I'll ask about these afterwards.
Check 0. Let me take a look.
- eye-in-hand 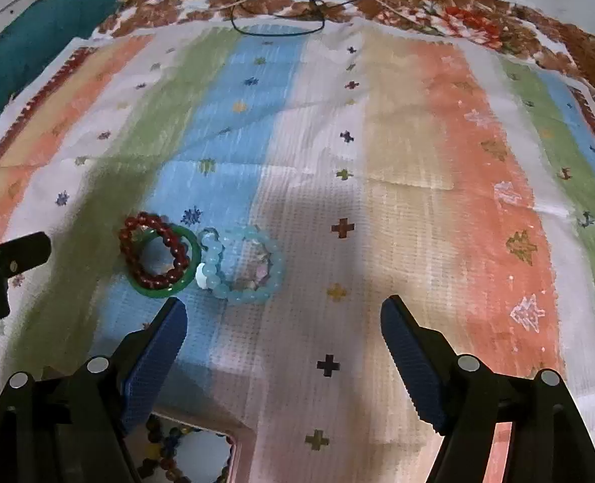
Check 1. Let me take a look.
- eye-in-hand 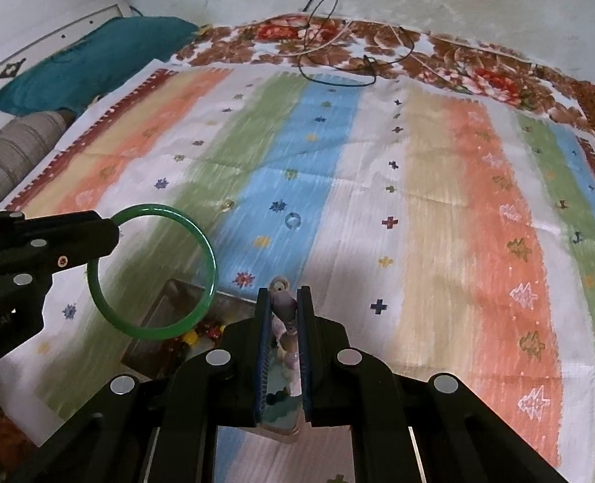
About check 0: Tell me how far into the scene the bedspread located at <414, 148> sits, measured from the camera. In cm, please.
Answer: ~31.3cm
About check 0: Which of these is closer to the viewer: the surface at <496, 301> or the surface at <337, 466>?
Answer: the surface at <337, 466>
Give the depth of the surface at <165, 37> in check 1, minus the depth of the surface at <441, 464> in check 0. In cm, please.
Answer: 72.6cm
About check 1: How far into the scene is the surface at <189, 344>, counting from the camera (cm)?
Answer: ~27.1cm
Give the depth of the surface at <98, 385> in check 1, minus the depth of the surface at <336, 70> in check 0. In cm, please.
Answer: -16.4cm
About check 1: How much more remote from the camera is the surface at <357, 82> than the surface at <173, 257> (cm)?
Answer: ~29.4cm
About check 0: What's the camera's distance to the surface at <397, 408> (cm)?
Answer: ~18.9cm
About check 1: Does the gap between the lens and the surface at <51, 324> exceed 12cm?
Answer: yes
